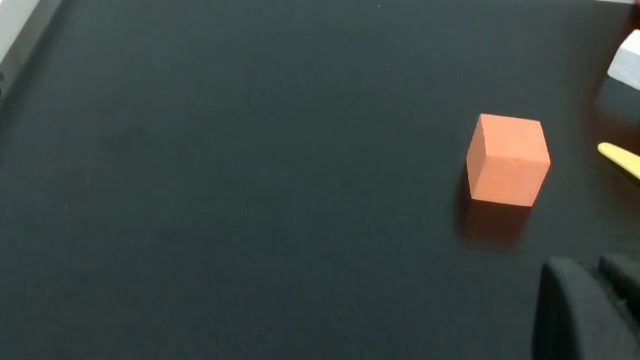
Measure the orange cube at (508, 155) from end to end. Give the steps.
True size ≈ 5.1 cm
Opposite edges: (502, 203), (513, 118)
Size in the image = √((513 - 502)² + (203 - 118)²) = 86 px
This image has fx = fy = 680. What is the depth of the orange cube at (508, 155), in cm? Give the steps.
Depth = focal length × true size / size in the image = 680 × 5.1 / 86 = 40.3 cm
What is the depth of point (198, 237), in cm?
36.4
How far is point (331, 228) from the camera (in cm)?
37.7
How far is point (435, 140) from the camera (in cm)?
44.6
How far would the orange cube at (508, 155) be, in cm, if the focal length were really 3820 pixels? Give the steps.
Depth = focal length × true size / size in the image = 3820 × 5.1 / 86 = 226.5 cm
